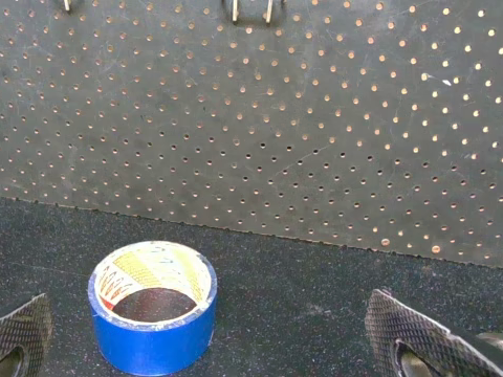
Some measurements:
jaw tips to the pegboard seen at x=335, y=126 forward along the approach axis:
9.5 inches
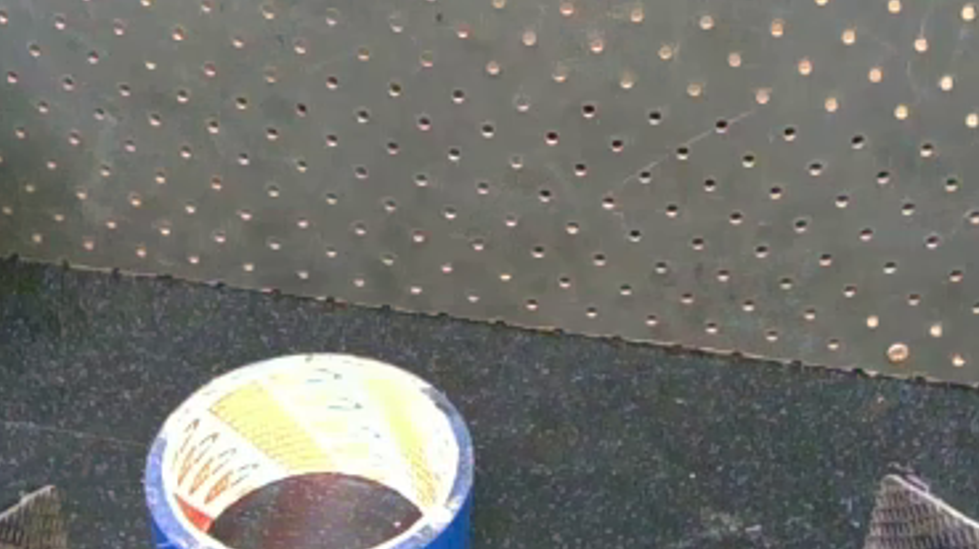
jaw tips to the tape roll seen at x=311, y=457 forward along the approach axis:
5.8 inches
